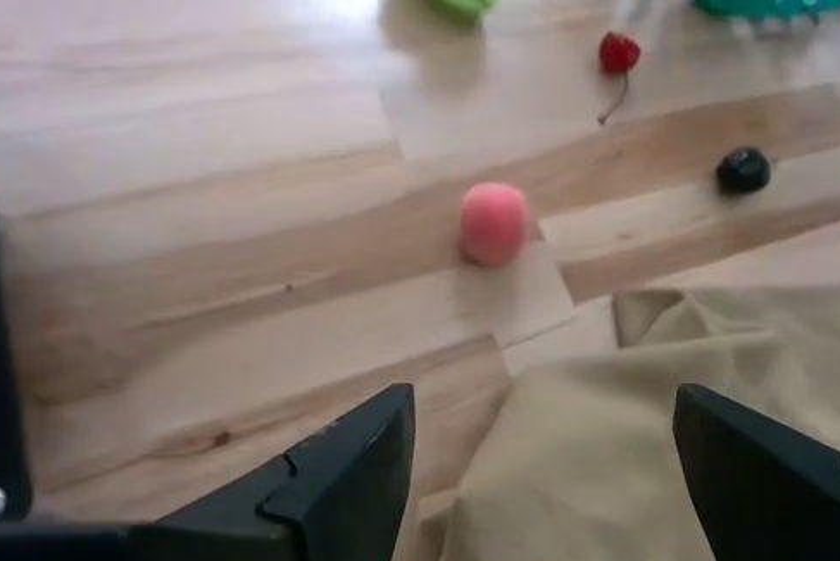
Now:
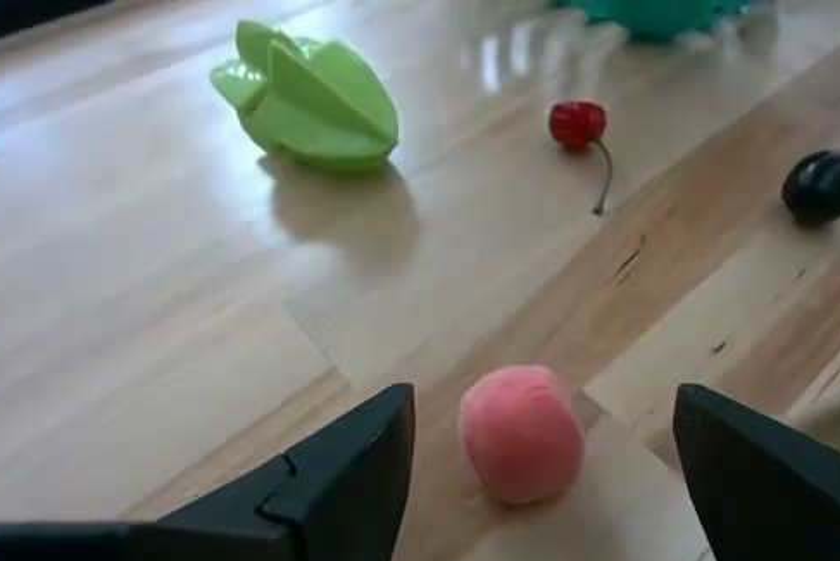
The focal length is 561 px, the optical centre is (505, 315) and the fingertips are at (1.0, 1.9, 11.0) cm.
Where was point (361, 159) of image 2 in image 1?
[460, 6]
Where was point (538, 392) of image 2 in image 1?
[512, 203]
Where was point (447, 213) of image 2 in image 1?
[507, 74]
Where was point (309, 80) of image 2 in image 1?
out of view
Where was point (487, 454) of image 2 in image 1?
[470, 223]
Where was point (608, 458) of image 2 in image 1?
[533, 261]
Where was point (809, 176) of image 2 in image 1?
[739, 161]
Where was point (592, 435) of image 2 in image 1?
[530, 246]
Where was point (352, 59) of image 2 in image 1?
out of view
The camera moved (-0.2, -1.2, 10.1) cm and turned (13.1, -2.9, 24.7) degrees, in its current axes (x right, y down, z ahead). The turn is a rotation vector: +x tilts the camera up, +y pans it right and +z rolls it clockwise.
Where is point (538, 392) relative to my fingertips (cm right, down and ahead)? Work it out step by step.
In image 1: (512, 203)
Lens distortion: small
With the camera's turn undone = (512, 203) rotated by (-13.1, 2.9, -24.7) degrees = (520, 330)
Shift in y = 330 - 392 = -62 px
Pixels from centre = 330 - 315 = 15 px
Depth = (focal length · move down - pixels from centre · move ahead) / shift = (561 · (-1.2) - 15 · 10.1) / (-62) = (-673.2 - 151.5) / (-62) = -824.7 / (-62) = 13.3 cm
Right of the camera = (x - centre x) · depth / focal length = (538 - 505) · 13.3 / 561 = 0.8 cm
Down from the camera = (y - centre y) · depth / focal length = (392 - 315) · 13.3 / 561 = 1.8 cm
Offset = (right, down, depth) - fingertips = (0.8, 1.8, 13.3) - (1.0, 1.9, 11.0) = (-0.2, -0.1, 2.3) cm
Between the fingers? no
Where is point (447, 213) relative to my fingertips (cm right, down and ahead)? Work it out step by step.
In image 1: (507, 74)
Lens distortion: small, but the point shifts too little to triangulate reliably
Estimated depth ≈ 20.6 cm
Right of the camera = (x - centre x) · depth / focal length = (447 - 505) · 20.6 / 561 = -2.1 cm
Down from the camera = (y - centre y) · depth / focal length = (213 - 315) · 20.6 / 561 = -3.7 cm
Offset = (right, down, depth) - fingertips = (-2.1, -3.7, 20.6) - (1.0, 1.9, 11.0) = (-3.1, -5.6, 9.6) cm
Between the fingers? no
